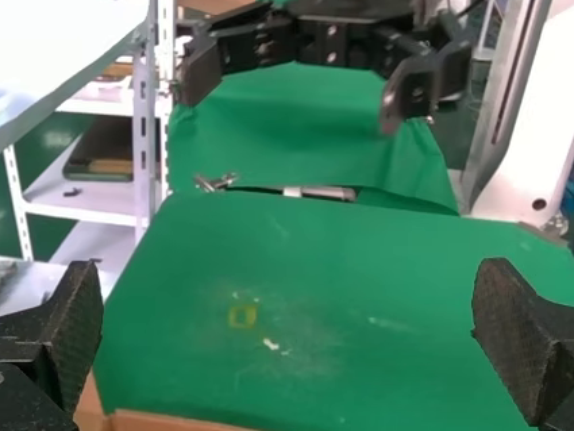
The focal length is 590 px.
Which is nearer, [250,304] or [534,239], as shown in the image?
[250,304]

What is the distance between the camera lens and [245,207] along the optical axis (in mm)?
933

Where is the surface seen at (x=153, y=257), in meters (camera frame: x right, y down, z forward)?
(-0.186, 0.058, 0.800)

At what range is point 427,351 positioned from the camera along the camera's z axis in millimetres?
697

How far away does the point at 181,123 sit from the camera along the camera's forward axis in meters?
1.54

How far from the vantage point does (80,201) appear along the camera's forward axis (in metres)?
1.97

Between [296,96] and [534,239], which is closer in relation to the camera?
[534,239]

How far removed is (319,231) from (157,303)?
28.7 centimetres

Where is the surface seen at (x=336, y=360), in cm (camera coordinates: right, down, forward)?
(5.6, 16.5, 67.0)

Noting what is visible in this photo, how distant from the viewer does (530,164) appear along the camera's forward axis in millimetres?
2189

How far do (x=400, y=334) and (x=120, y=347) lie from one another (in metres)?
0.33

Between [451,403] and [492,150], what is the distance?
176.7 centimetres

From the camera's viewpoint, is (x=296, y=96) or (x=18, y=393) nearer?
(x=18, y=393)

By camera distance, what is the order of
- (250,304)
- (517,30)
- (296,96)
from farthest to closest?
(517,30)
(296,96)
(250,304)

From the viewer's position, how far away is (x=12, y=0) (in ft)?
1.94

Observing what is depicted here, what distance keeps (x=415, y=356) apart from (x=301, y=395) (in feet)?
0.50

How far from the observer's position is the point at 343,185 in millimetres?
1588

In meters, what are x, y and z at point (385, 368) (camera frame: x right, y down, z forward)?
(0.110, 0.173, 0.668)

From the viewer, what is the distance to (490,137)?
87.69 inches

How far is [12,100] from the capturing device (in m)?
0.45

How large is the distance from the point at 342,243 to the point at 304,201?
12.4 centimetres

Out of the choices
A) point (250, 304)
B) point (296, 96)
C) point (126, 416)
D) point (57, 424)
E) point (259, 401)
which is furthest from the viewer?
point (296, 96)

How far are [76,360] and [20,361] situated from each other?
0.02 metres
